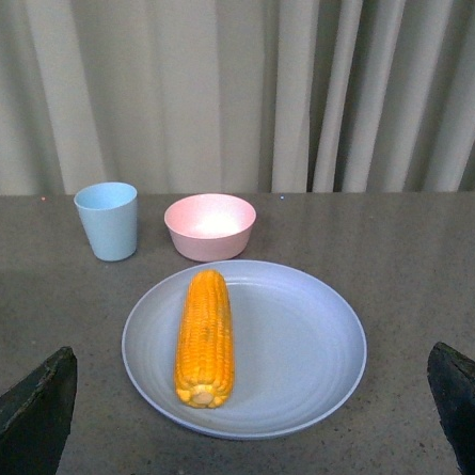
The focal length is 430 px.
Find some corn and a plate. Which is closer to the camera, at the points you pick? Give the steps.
Corn: pixel (205, 354), depth ≈ 34.7 cm
Plate: pixel (299, 335), depth ≈ 42.1 cm
Depths: 34.7 < 42.1
Closer: corn
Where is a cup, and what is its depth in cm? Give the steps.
Location: (112, 237)
Edge pixels: (105, 183), (105, 259)
Span in the image = 259 - 183 = 76 px
Real span ≈ 9.9 cm
Depth = focal length × real span / span in the image = 430 × 9.9 / 76 = 56.0 cm
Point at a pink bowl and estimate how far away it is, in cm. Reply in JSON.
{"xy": [209, 224], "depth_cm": 59.8}
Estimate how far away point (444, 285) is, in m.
0.50
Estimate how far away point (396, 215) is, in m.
0.64
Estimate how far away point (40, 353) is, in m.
0.41
